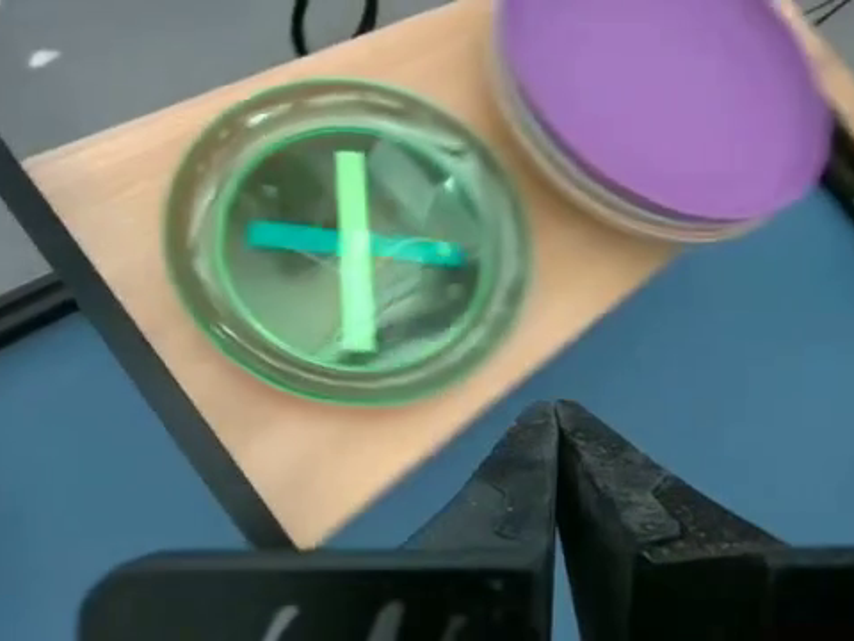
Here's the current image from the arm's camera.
| Up or down in image to aim the gripper at the purple plate located at column 668, row 86 | up |
| gripper tip distance to the green plate located at column 347, row 246 | 15.9cm |
| the purple plate located at column 668, row 86 L/R of the gripper | right |
| depth to the purple plate located at column 668, row 86 | 28.3cm |
